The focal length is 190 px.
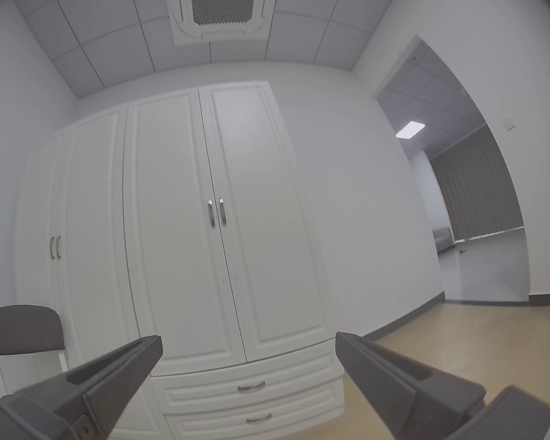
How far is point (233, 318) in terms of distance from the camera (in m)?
0.641

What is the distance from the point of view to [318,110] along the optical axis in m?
1.704

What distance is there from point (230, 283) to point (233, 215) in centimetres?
26.4

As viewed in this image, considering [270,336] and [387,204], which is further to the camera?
[387,204]

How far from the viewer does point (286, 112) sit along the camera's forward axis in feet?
5.247

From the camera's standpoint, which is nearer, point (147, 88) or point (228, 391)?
point (228, 391)

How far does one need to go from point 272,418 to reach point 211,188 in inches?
39.92

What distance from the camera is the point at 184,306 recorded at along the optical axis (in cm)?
60.8

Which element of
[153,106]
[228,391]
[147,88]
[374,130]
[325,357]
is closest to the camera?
[228,391]

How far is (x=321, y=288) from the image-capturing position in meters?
0.749

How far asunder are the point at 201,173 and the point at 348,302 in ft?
4.253

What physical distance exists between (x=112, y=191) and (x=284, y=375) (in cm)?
106.3

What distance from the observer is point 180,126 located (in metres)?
0.796

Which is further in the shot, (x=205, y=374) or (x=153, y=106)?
(x=153, y=106)

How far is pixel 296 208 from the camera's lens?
81.3cm

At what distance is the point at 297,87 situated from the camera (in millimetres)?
1740

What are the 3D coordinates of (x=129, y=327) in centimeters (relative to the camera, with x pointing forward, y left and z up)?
(52.7, 55.4, -41.0)

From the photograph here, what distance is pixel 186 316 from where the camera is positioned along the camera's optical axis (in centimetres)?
60.0

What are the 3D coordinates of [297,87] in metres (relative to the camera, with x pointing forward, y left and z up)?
(1.738, -0.263, 1.319)

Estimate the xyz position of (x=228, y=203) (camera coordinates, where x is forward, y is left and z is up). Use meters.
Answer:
(0.750, 0.185, 0.069)

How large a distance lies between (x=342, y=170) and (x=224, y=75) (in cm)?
139.9

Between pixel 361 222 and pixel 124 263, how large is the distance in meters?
1.574

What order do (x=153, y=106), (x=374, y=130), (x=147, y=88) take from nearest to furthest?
1. (x=153, y=106)
2. (x=147, y=88)
3. (x=374, y=130)
